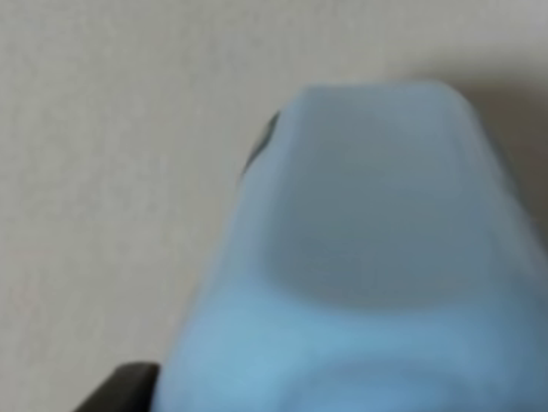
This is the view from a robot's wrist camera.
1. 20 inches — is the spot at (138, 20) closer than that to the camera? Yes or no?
Yes
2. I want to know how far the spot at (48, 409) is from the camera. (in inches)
11.8
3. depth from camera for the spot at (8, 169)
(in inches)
11.0
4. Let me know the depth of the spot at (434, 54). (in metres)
0.257
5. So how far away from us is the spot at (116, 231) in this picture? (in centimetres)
28.3
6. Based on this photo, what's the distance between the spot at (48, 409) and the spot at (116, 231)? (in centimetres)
6.5
